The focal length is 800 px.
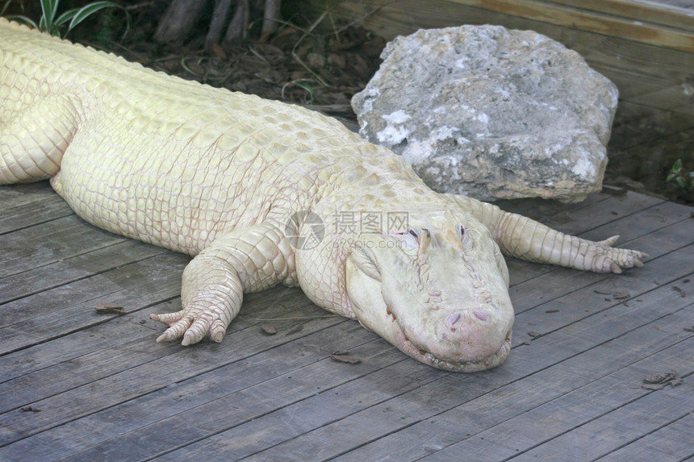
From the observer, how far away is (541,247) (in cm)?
364

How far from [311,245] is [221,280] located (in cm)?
39

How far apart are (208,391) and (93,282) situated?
1.00m

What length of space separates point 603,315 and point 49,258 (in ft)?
8.03

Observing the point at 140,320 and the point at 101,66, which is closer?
the point at 140,320

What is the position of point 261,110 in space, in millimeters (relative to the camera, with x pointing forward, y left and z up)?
(3814, 410, 578)

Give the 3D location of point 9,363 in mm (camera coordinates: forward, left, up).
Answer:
(2863, 1211, -474)

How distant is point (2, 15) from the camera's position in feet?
20.8

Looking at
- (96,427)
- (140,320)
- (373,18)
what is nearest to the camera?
(96,427)

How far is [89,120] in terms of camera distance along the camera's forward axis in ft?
13.3

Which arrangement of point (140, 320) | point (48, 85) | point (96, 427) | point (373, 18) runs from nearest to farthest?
point (96, 427) → point (140, 320) → point (48, 85) → point (373, 18)

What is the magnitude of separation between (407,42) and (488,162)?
1133 millimetres

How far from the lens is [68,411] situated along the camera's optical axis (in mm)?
2613

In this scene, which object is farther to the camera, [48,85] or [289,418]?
[48,85]

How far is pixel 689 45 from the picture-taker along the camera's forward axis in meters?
4.54

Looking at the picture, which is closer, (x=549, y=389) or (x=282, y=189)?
(x=549, y=389)

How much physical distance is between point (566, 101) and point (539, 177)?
1.99ft

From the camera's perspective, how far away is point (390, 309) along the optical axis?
289 centimetres

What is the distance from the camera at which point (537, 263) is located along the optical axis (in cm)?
372

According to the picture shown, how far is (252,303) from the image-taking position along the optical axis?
3355 mm

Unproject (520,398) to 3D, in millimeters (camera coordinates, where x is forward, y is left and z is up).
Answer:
(2723, -593, -572)

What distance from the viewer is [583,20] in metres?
4.94

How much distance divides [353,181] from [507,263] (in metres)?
0.89
